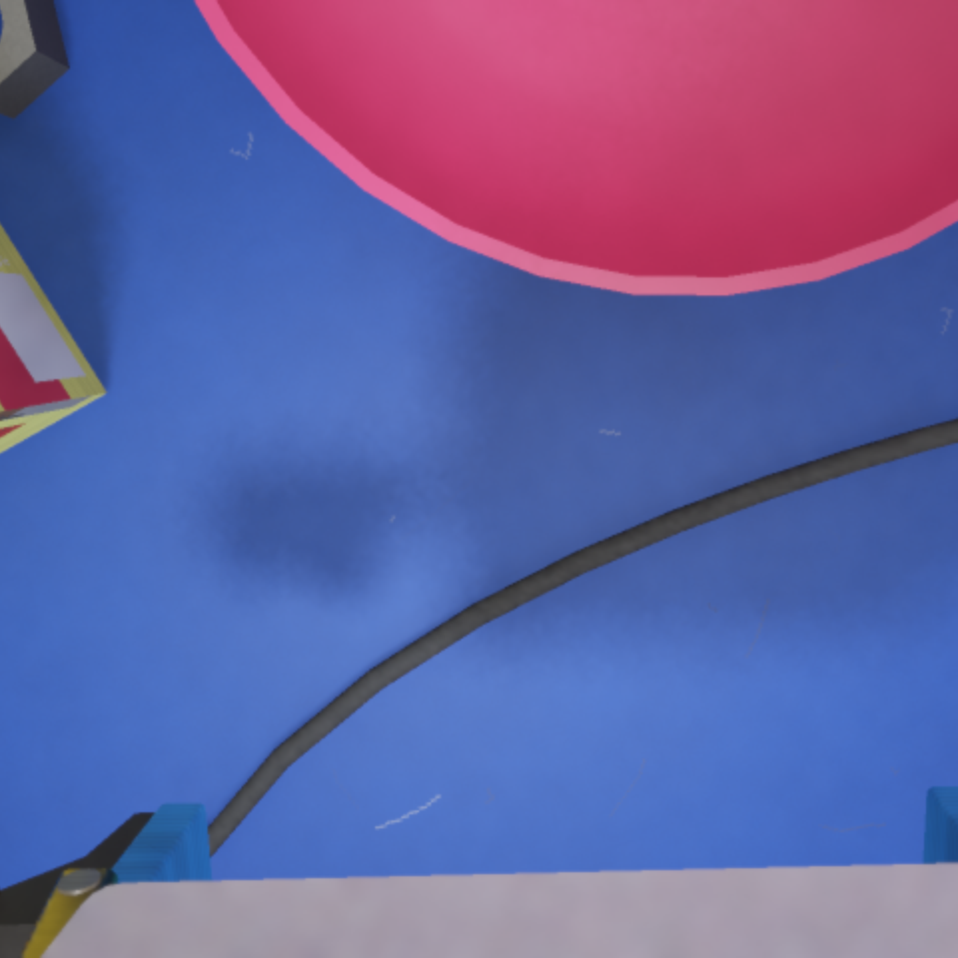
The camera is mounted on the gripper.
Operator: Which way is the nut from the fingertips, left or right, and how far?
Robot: left by 3.9 in
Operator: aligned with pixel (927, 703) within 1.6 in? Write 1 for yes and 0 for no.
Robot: 0
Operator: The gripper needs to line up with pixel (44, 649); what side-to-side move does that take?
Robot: left by 4.3 in
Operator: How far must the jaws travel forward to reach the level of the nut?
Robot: about 2.6 in
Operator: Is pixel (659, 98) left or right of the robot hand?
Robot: right
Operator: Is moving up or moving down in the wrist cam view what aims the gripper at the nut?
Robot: up
